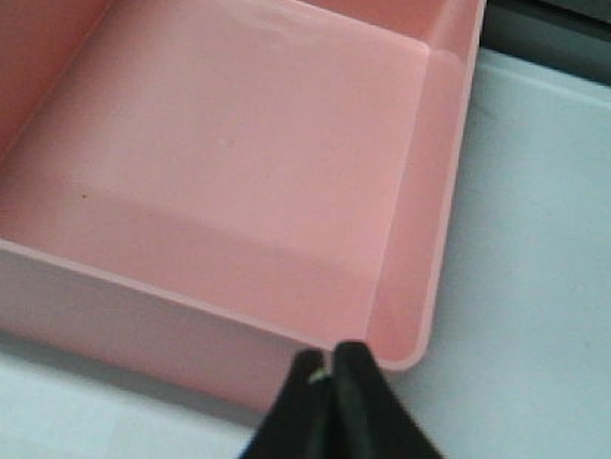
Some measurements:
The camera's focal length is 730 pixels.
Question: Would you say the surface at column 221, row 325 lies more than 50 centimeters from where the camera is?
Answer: No

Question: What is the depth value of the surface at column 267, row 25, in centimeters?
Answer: It's 50.6 centimeters away.

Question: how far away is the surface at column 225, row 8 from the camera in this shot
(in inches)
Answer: 20.0 inches from the camera.

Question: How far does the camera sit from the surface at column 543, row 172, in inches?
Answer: About 19.1 inches from the camera.

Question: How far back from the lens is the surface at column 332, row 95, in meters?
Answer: 0.481 meters or so.

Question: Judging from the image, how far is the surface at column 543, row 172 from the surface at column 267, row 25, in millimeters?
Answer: That's roughly 215 millimeters.

